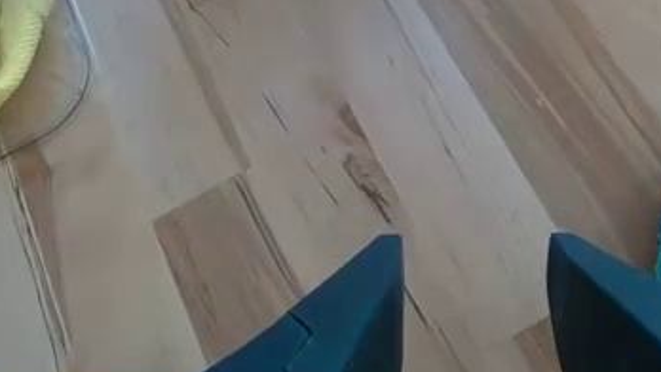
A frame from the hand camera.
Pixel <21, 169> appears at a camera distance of 10.7 inches.
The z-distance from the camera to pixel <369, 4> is 9.9 inches.
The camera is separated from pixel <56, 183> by 10.5 inches.
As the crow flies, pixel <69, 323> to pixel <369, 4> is 6.7 inches.
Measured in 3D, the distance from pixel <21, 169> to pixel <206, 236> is 3.4 inches.
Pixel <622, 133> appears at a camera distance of 8.4 inches.
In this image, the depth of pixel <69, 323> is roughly 9.9 inches.
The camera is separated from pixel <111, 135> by 10.5 inches.
